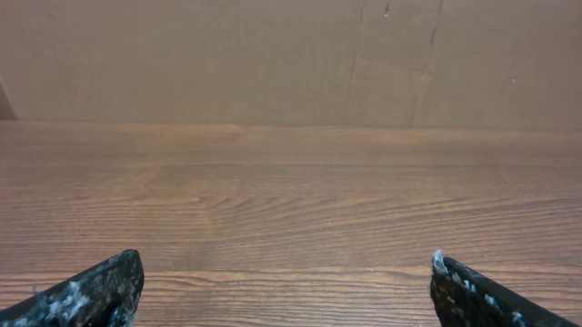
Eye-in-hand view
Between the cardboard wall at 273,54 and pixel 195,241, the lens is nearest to pixel 195,241.
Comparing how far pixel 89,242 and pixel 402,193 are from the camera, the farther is pixel 402,193.
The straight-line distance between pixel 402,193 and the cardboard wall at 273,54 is 0.34m.
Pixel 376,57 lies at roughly 0.57m from the camera.
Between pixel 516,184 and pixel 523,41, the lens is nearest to pixel 516,184.
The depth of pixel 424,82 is 0.60m.
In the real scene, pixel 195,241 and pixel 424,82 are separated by 0.52m, point to point.
